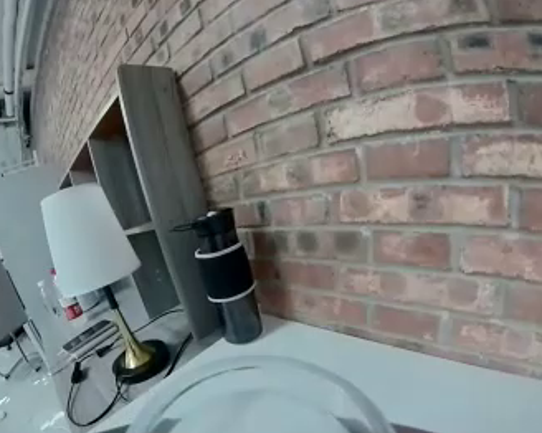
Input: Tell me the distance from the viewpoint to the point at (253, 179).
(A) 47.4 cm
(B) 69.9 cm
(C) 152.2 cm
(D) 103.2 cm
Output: A
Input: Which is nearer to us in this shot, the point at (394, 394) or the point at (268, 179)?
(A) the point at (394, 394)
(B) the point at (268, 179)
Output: A
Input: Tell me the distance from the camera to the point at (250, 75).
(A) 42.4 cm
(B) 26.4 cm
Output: A
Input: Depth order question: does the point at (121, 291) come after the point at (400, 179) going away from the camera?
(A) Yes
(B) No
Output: A
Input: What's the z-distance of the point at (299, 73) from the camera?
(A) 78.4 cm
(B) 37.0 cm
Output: B
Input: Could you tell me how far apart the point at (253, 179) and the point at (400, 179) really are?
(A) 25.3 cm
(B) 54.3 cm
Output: A
